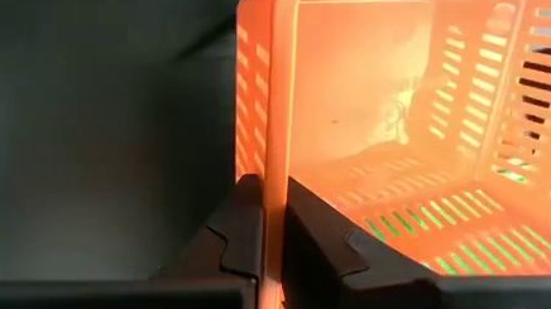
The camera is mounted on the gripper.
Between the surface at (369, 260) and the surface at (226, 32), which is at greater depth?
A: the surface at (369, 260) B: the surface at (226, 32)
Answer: B
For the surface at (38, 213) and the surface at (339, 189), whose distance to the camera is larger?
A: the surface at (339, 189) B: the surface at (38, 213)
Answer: B
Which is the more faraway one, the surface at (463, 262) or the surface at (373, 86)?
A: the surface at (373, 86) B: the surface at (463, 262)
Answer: A
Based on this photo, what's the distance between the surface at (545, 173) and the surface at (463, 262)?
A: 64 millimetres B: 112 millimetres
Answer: A
